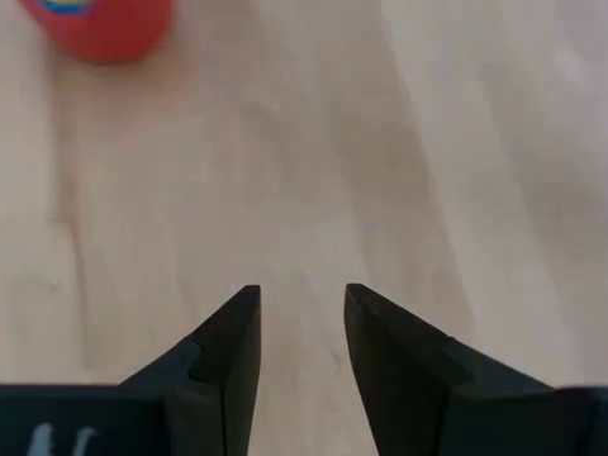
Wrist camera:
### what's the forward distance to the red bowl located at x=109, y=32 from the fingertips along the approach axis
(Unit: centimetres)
13

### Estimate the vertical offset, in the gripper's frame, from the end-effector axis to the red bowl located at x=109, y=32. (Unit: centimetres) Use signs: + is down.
-8

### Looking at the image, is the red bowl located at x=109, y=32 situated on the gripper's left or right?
left

